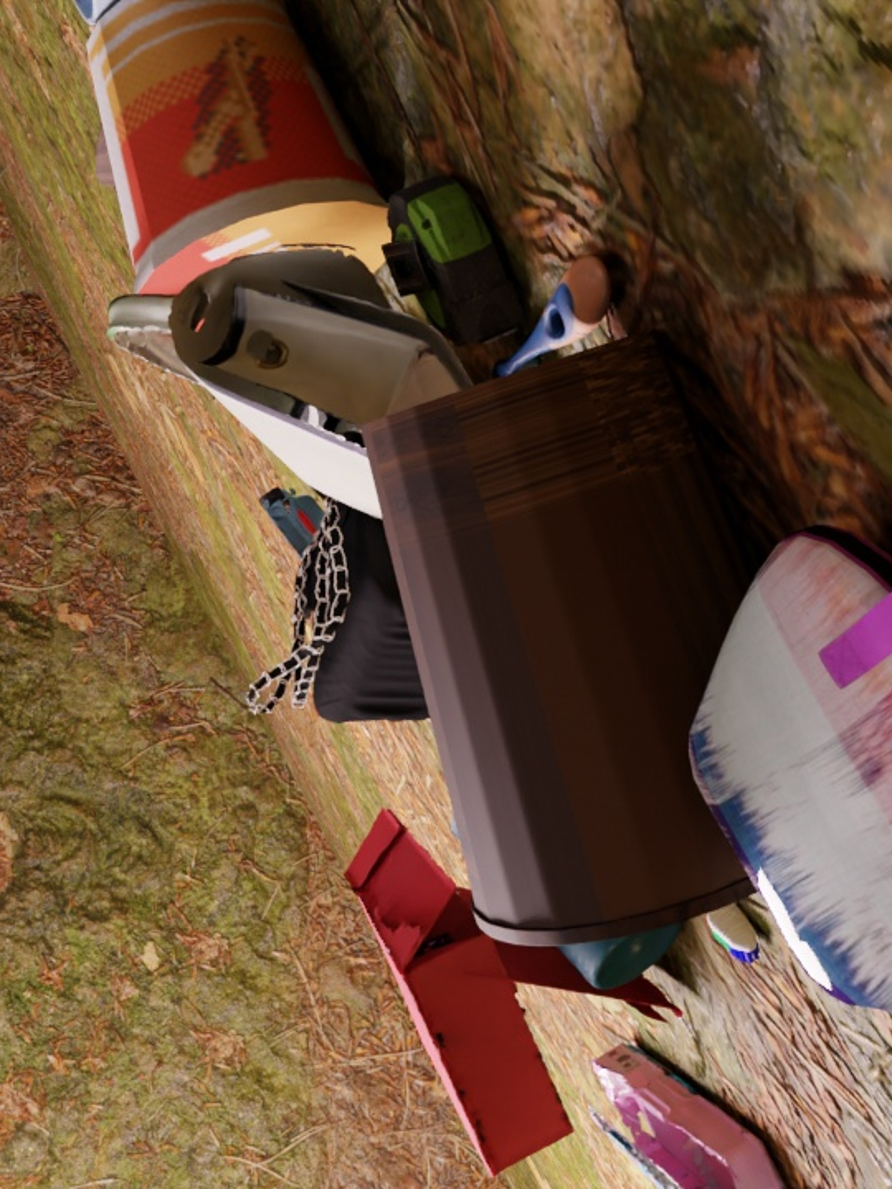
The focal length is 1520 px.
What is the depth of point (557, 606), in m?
0.433
